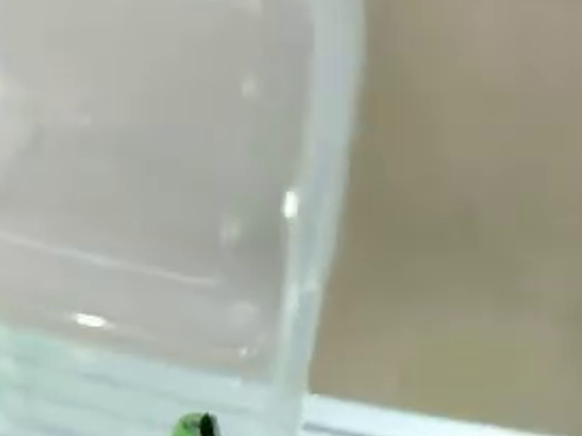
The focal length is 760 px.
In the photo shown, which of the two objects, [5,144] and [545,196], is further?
[5,144]

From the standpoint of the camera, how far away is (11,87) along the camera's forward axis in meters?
0.281

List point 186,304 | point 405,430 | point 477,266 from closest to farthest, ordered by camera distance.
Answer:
point 477,266, point 186,304, point 405,430

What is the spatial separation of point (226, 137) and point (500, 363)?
130 millimetres

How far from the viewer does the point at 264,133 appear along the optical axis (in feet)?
0.857

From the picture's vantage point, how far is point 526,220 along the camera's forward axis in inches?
9.79

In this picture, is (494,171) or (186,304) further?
(186,304)

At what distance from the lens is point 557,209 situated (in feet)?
0.801

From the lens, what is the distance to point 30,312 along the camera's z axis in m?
0.324

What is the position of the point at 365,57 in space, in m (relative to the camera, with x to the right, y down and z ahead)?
(0.023, -0.051, 0.241)

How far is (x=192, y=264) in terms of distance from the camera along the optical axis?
29.0 centimetres

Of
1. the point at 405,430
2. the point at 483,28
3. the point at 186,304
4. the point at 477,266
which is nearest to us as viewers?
the point at 483,28

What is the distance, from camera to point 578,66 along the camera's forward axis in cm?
22.3

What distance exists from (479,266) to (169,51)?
0.130m

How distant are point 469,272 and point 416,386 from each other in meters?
0.054

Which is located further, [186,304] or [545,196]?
[186,304]

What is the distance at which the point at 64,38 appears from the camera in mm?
267

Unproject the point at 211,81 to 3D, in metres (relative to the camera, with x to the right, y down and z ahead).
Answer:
(-0.028, -0.046, 0.259)

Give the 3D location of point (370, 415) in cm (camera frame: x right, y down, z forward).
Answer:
(4.8, 12.5, 47.2)

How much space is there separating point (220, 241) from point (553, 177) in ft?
0.399

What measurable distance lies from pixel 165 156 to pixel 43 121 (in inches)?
2.06

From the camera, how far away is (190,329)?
0.997 feet

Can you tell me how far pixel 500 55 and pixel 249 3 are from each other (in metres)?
0.083
